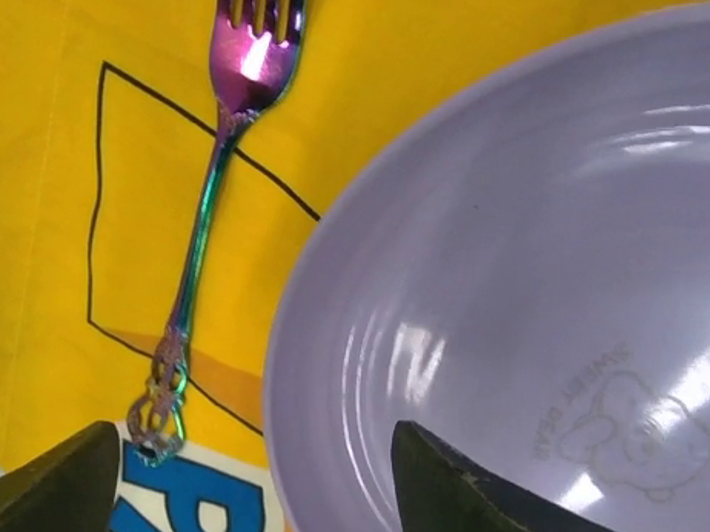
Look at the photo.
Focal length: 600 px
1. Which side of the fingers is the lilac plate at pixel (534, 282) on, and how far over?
0.074 m right
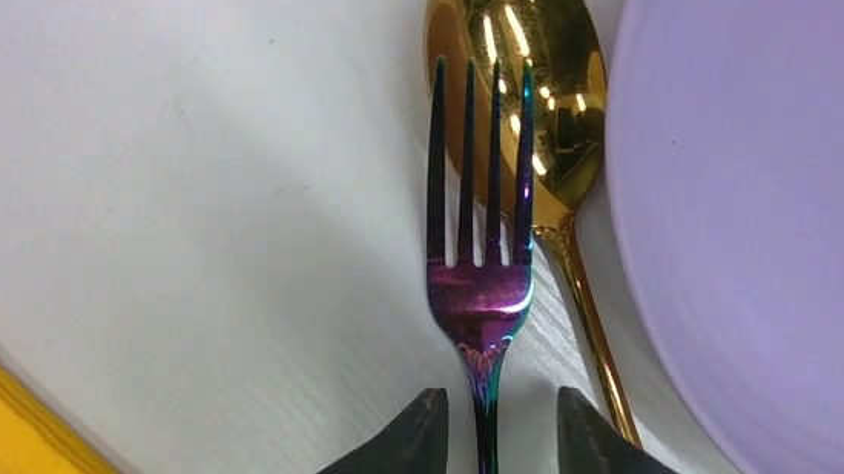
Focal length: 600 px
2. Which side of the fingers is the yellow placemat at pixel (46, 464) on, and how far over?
0.103 m left
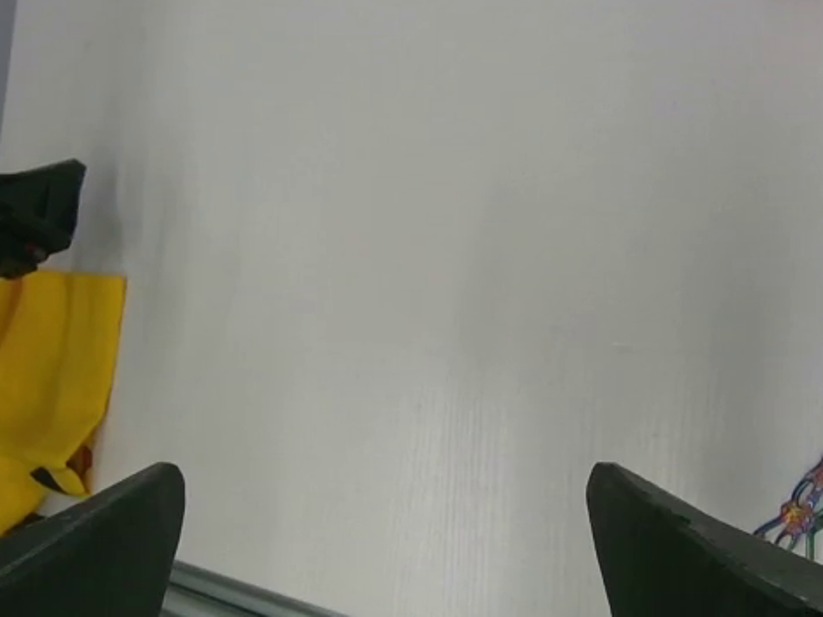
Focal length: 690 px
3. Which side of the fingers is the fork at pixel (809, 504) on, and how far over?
0.178 m right
